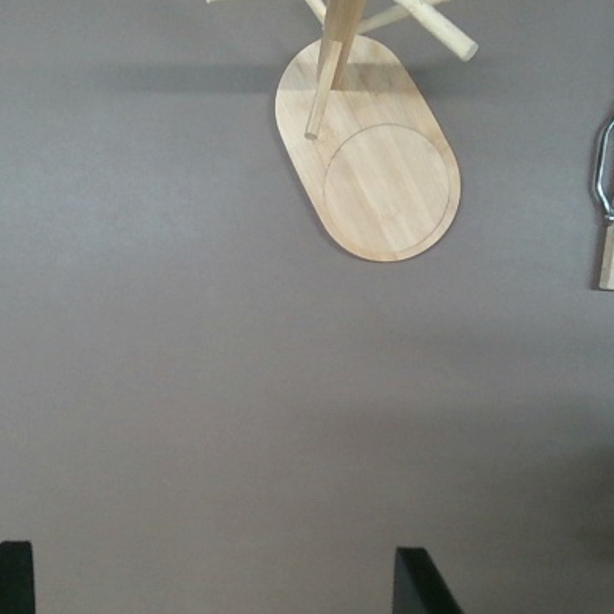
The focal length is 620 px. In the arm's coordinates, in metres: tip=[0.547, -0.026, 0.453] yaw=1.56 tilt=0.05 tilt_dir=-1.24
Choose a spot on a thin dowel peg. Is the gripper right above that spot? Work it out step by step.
Thin dowel peg: at (440, 26)
Spot straight below the gripper: (266, 362)
Offset right in the picture ≈ 0.103 m
Offset up in the picture ≈ 0.209 m
Picture right, in the arm's axes = (cos(yaw), sin(yaw)) = (cos(1.56), sin(1.56)) = (0.011, 1.000)
Picture up, in the arm's axes = (-sin(yaw), cos(yaw)) = (-1.000, 0.011)
Move = offset right * picture right + offset up * picture up = 0.103 * (0.011, 1.000) + 0.209 * (-1.000, 0.011) = (-0.208, 0.105) m
Target = tip + move = (0.547, -0.026) + (-0.208, 0.105) = (0.339, 0.079) m
Distance to move = sqrt((-0.208)^2 + 0.105^2) = 0.233 m
Lined up (within 0.02 m)? 0.233 >= 0.02, so no
